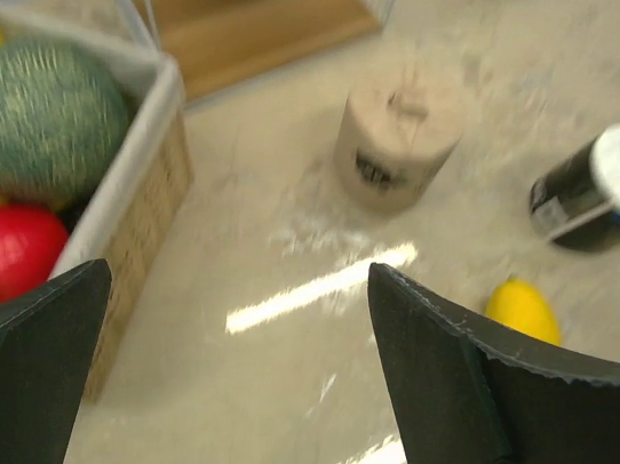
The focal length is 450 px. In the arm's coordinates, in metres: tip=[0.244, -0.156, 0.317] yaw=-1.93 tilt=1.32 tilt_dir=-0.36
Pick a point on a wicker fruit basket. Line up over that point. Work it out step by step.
Wicker fruit basket: pixel (135, 186)
Where the gripper would land: (241, 372)
Error right in the picture ~ -0.076 m
Error up in the picture ~ 0.105 m
Picture right, in the arm's axes = (cos(yaw), sin(yaw)) = (cos(-1.93), sin(-1.93)) = (-0.352, -0.936)
Picture up, in the arm's axes = (-sin(yaw), cos(yaw)) = (0.936, -0.352)
Move = error right * picture right + error up * picture up = -0.076 * (-0.352, -0.936) + 0.105 * (0.936, -0.352) = (0.125, 0.034) m
New position = tip + move = (0.244, -0.156) + (0.125, 0.034) = (0.369, -0.122) m
Distance to move = sqrt(0.125**2 + 0.034**2) = 0.130 m
Already lined up (within 0.02 m)? 0.130 >= 0.02, so no
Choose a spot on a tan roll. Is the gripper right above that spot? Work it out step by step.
Tan roll: pixel (403, 124)
Where the gripper would land: (241, 372)
Error right in the picture ~ 0.138 m
Error up in the picture ~ 0.191 m
Picture right, in the arm's axes = (cos(yaw), sin(yaw)) = (cos(-1.93), sin(-1.93)) = (-0.352, -0.936)
Picture up, in the arm's axes = (-sin(yaw), cos(yaw)) = (0.936, -0.352)
Move = error right * picture right + error up * picture up = 0.138 * (-0.352, -0.936) + 0.191 * (0.936, -0.352) = (0.130, -0.196) m
New position = tip + move = (0.244, -0.156) + (0.130, -0.196) = (0.374, -0.352) m
Distance to move = sqrt(0.130**2 + (-0.196)**2) = 0.235 m
Lined up (within 0.02 m)? 0.235 >= 0.02, so no
